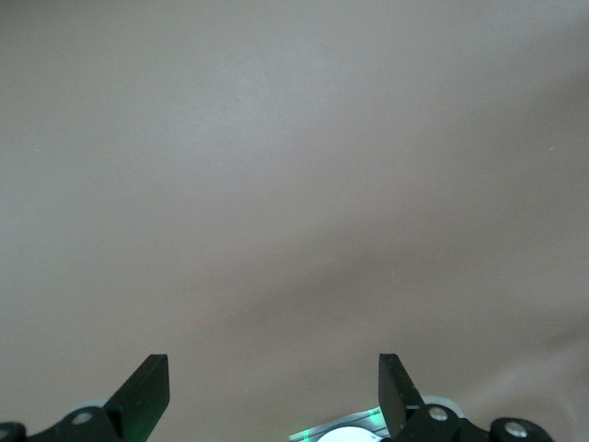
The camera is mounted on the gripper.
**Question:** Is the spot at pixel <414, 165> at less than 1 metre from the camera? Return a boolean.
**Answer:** True

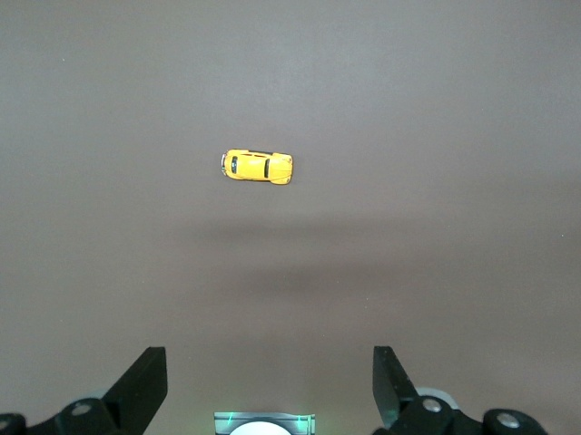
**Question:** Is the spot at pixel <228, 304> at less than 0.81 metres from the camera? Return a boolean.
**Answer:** True

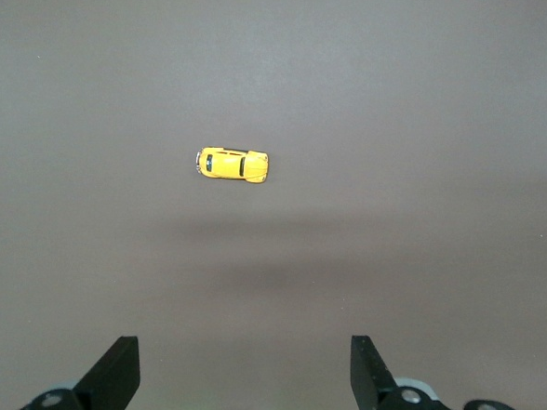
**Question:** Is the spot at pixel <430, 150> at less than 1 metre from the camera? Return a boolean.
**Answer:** True

